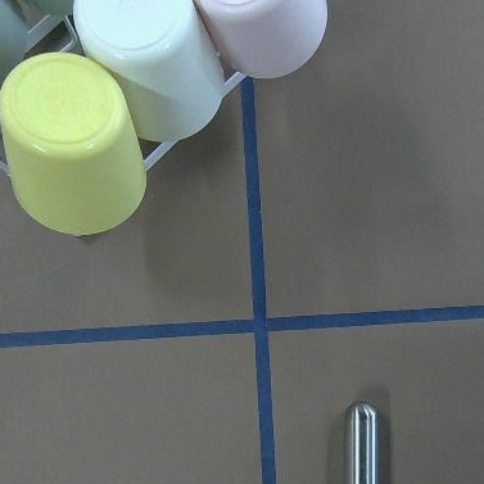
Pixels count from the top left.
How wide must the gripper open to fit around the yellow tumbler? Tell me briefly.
The width across the yellow tumbler works out to 2.5 inches.
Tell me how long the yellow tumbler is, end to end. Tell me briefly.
Lengthwise, the yellow tumbler comes in at around 3.8 inches.
